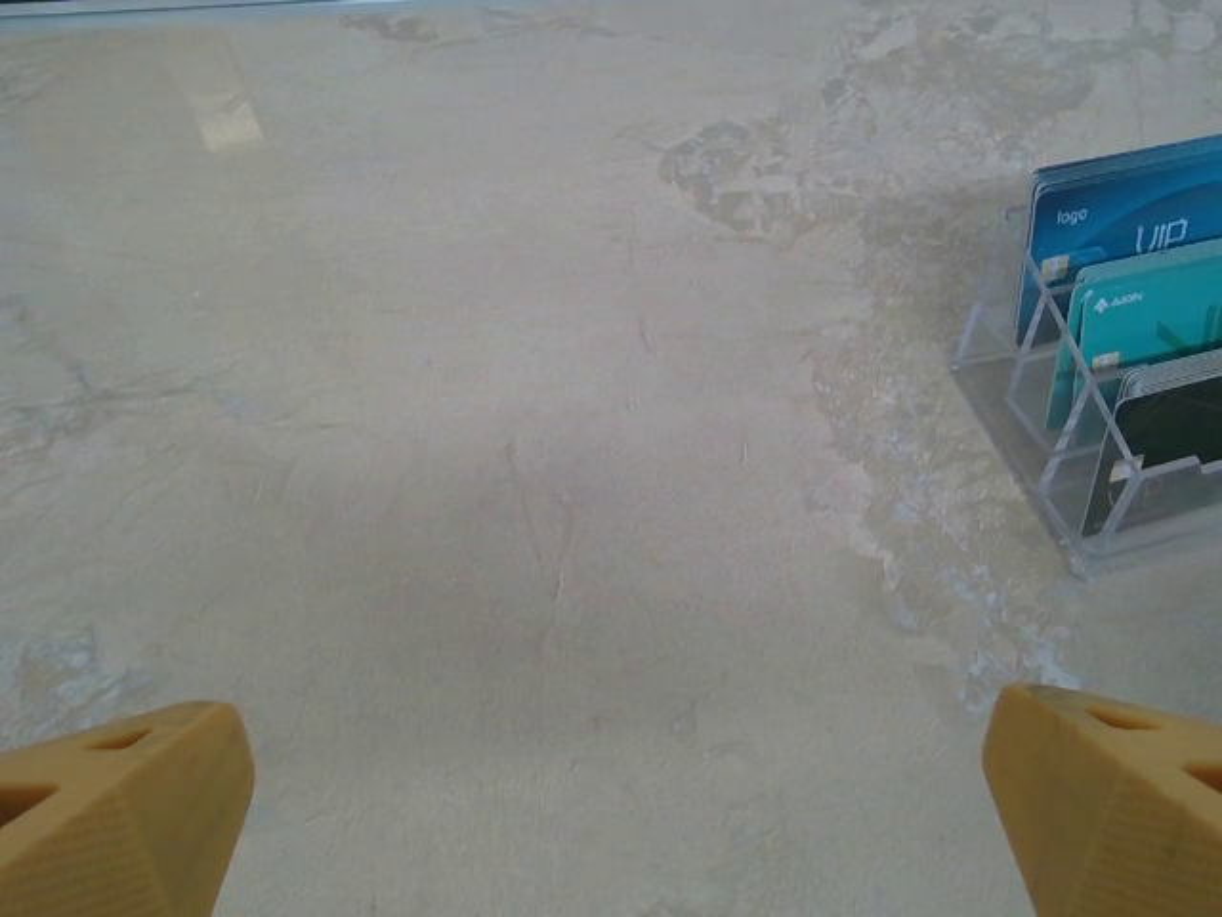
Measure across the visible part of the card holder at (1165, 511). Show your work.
True size ~ 11.6 cm
Edge pixels: (977, 296), (1172, 551)
Size in the image = sqrt((1172 - 977)**2 + (551 - 296)**2) = 321 px
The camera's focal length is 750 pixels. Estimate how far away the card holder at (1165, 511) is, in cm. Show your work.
Distance from the camera = focal length * true size / size in the image = 750 * 11.6 / 321 = 27.1 cm
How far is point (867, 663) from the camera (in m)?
0.24
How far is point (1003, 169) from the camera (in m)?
0.36
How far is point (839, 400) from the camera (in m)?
0.29
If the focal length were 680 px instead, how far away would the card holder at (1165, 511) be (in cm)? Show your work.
Distance from the camera = focal length * true size / size in the image = 680 * 11.6 / 321 = 24.6 cm
